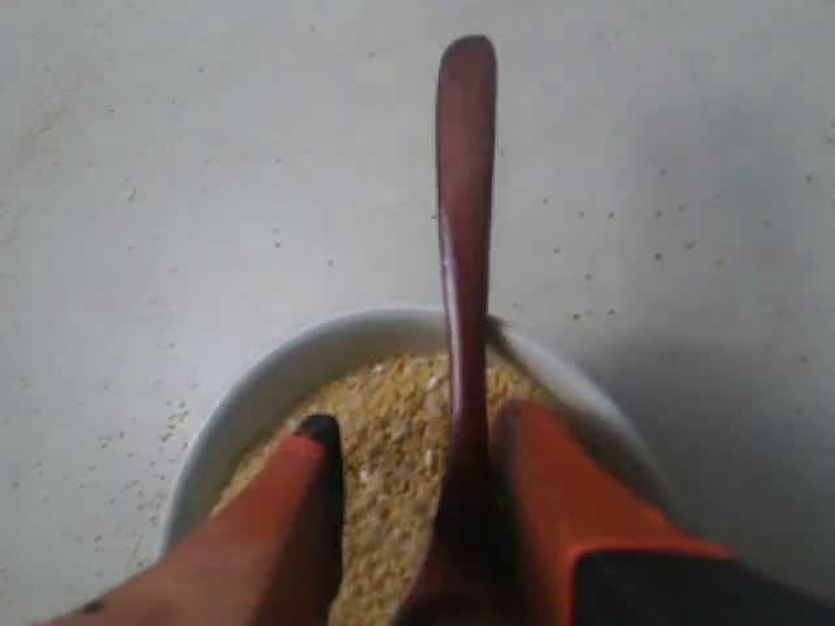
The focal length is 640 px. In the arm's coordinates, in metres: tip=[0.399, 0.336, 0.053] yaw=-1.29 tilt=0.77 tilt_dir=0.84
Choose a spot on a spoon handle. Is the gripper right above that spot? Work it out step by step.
Spoon handle: at (476, 104)
Going straight down, the gripper lands at: (528, 470)
Error right in the picture ≈ 0.017 m (measured in the arm's xy plane; from this camera angle, the point appears left of the landing spot)
Error up in the picture ≈ 0.064 m
Picture right, in the arm's axes = (cos(yaw), sin(yaw)) = (cos(-1.29), sin(-1.29)) = (0.277, -0.961)
Picture up, in the arm's axes = (-sin(yaw), cos(yaw)) = (0.961, 0.277)
Move = error right · picture right + error up · picture up = 0.017 · (0.277, -0.961) + 0.064 · (0.961, 0.277) = (0.066, 0.001) m
Target = tip + move = (0.399, 0.336) + (0.066, 0.001) = (0.465, 0.337) m
Distance to move = √(0.066² + 0.001²) = 0.066 m
Lined up (within 0.02 m)? 0.066 ≥ 0.02, so no
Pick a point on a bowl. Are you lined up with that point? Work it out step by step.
Bowl: at (349, 342)
Going straight down, the gripper lands at: (528, 470)
Error right in the picture ≈ -0.031 m
Error up in the picture ≈ 0.031 m
Picture right, in the arm's axes = (cos(yaw), sin(yaw)) = (cos(-1.29), sin(-1.29)) = (0.277, -0.961)
Picture up, in the arm's axes = (-sin(yaw), cos(yaw)) = (0.961, 0.277)
Move = error right · picture right + error up · picture up = -0.031 · (0.277, -0.961) + 0.031 · (0.961, 0.277) = (0.021, 0.038) m
Target = tip + move = (0.399, 0.336) + (0.021, 0.038) = (0.420, 0.374) m
Distance to move = √(0.021² + 0.038²) = 0.043 m
Lined up (within 0.02 m)? 0.043 ≥ 0.02, so no
